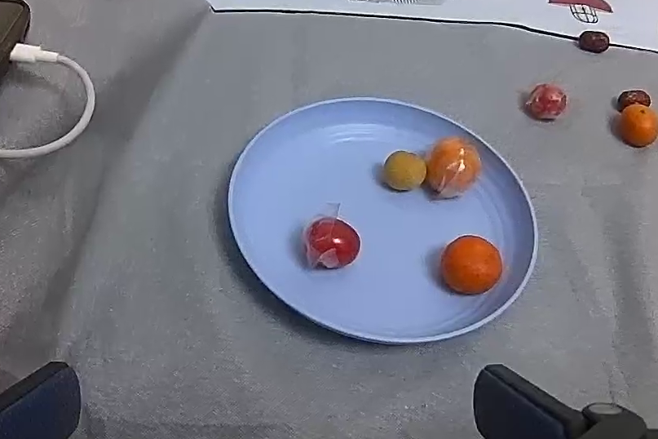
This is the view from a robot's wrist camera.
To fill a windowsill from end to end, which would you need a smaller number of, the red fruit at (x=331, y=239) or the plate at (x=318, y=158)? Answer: the plate
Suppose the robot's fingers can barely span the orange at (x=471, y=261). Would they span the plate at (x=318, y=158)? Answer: no
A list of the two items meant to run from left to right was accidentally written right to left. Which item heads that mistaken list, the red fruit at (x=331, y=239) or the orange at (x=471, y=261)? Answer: the orange
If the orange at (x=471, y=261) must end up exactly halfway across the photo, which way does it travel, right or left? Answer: left
